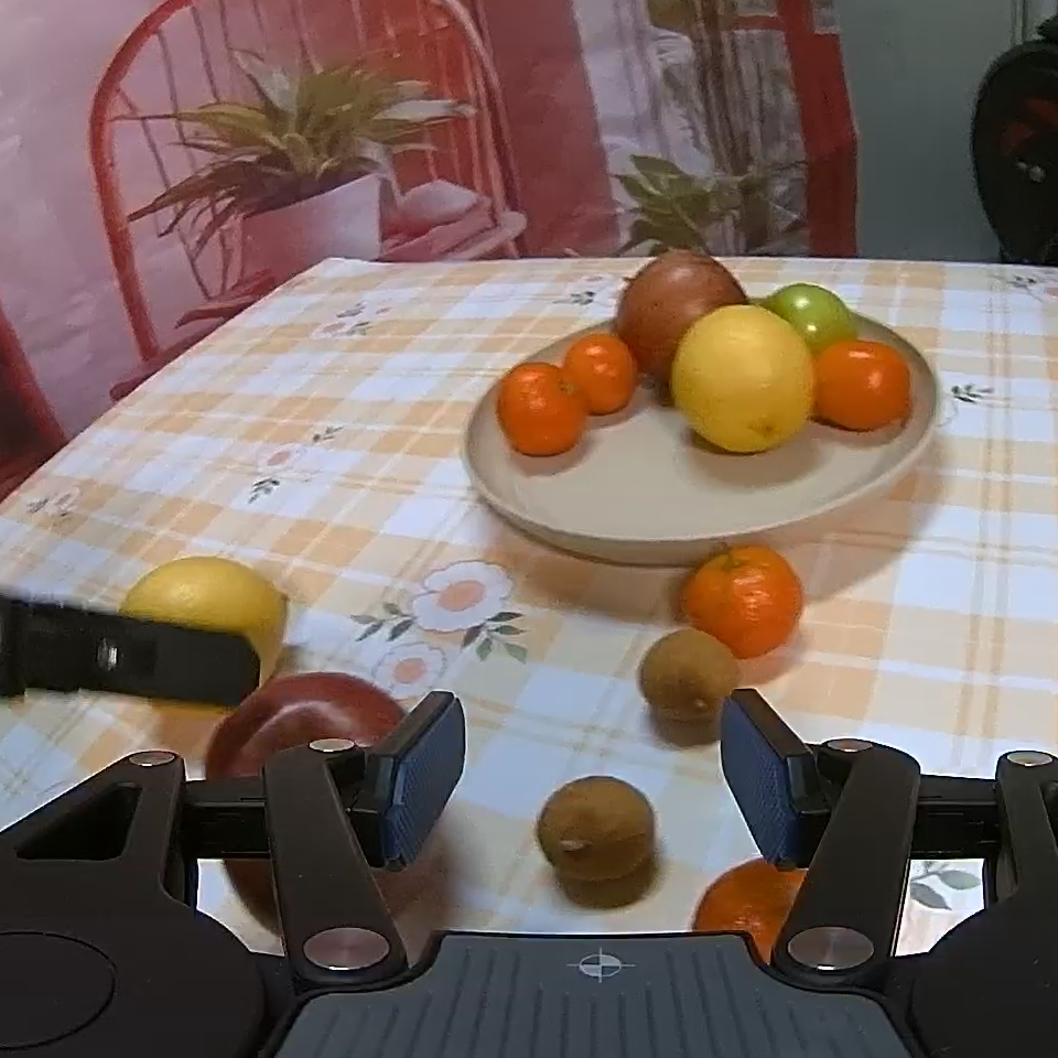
- Does sliding the kiwi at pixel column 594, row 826 across to the beige plate at pixel column 643, row 493 bring it closer to the camera or take it farther from the camera?
- farther
- Is the kiwi too wide for the robot's fingers, which open to 50 millimetres? Return a boolean.
- false
- Please state whether the kiwi is down or up from the beige plate at pixel column 643, row 493 in the image frame.
- down
